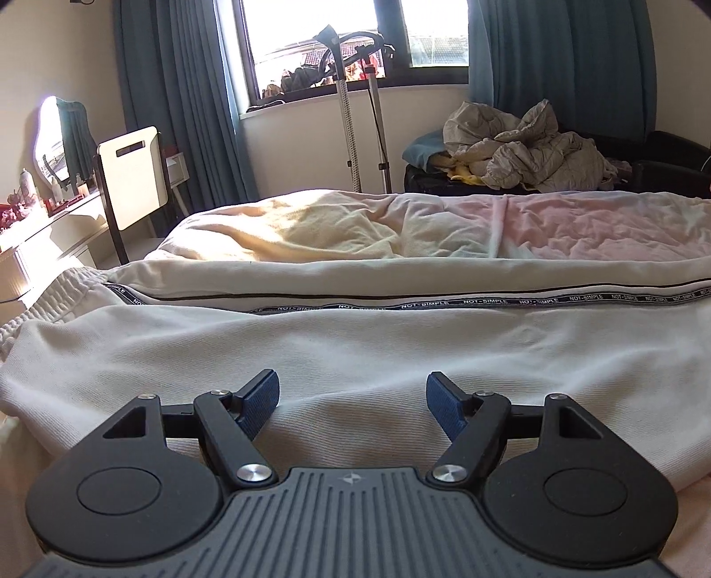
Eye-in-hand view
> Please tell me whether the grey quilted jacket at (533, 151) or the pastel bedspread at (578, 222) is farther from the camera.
the grey quilted jacket
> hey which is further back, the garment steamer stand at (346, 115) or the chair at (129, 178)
the garment steamer stand
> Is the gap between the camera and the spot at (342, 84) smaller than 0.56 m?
no
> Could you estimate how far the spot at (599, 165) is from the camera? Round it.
0.94 m
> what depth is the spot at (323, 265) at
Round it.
0.30 m
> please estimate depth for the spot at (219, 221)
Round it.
0.47 m
